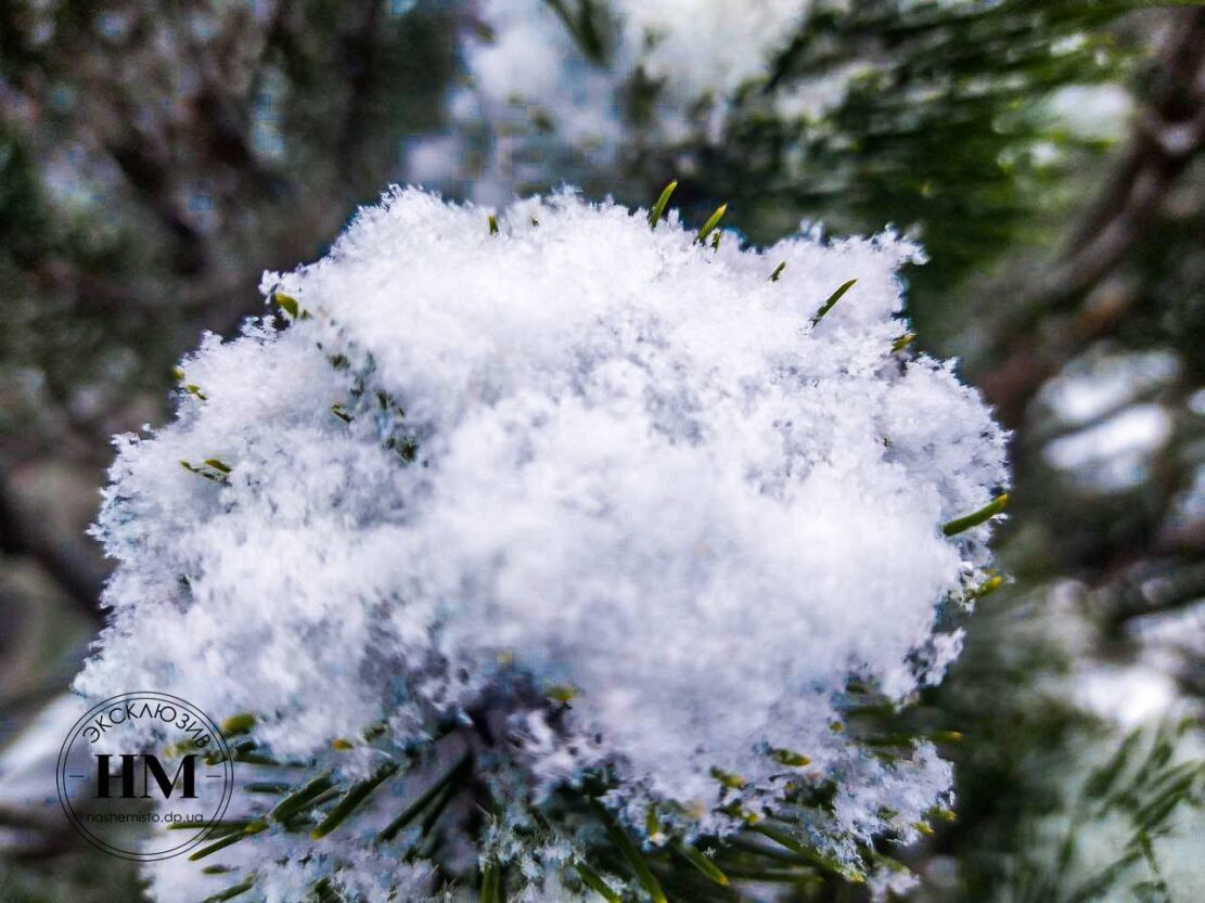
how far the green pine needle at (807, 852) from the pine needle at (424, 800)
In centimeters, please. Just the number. 4.3
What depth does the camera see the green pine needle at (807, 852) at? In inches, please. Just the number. 4.4
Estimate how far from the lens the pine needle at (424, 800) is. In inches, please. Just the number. 4.6
